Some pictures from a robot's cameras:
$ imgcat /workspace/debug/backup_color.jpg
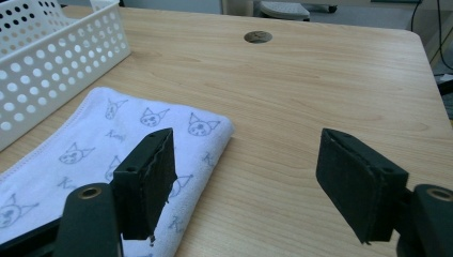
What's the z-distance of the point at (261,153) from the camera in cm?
I'd say 22.7 cm.
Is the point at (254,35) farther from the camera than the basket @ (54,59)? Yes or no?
Yes.
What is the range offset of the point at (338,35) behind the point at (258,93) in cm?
My estimate is 9.8 cm.
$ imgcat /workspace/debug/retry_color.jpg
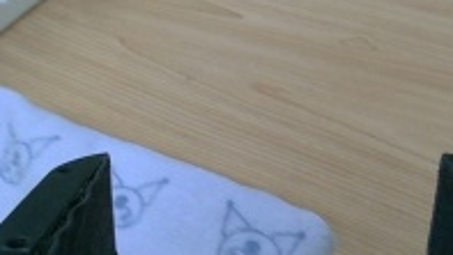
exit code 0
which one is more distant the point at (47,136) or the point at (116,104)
the point at (116,104)
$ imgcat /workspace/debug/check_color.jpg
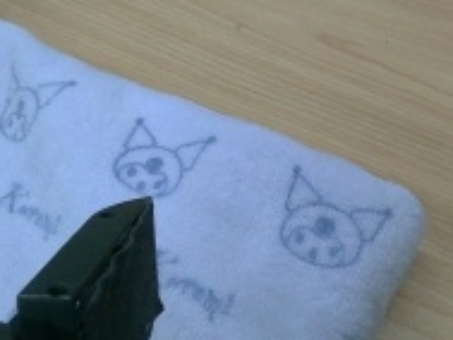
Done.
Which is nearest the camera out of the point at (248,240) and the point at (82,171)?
The closer one is the point at (248,240).
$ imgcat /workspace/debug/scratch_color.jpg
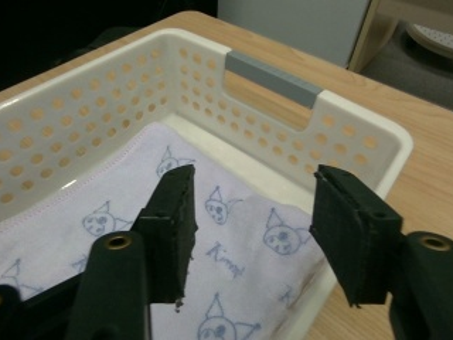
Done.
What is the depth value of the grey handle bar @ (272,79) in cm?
Close to 21.9 cm.
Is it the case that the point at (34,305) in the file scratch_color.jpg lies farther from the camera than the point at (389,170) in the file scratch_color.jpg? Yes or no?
No.
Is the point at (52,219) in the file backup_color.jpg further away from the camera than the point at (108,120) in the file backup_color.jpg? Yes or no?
No.
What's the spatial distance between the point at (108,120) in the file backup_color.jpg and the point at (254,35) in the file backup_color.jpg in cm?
Somewhere around 29.1 cm.
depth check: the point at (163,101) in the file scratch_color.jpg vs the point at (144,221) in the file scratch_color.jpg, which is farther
I'd go with the point at (163,101) in the file scratch_color.jpg.
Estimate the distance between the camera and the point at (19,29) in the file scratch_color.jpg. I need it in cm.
The point at (19,29) in the file scratch_color.jpg sits about 78.8 cm away.
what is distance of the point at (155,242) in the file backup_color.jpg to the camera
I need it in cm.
Depth: 15.0 cm.
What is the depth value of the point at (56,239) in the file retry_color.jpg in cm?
That's 7.0 cm.
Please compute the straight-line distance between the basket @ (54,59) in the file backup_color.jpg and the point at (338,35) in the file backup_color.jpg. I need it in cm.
It's about 42.0 cm.
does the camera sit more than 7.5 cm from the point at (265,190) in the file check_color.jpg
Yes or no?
Yes.
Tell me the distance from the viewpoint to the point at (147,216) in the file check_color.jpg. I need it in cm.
The point at (147,216) in the file check_color.jpg sits about 9.5 cm away.
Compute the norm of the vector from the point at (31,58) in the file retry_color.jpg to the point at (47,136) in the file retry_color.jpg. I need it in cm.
I'd say 11.3 cm.
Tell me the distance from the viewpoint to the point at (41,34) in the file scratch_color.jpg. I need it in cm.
Approximately 84.0 cm.
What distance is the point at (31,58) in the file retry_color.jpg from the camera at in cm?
I'd estimate 29.4 cm.
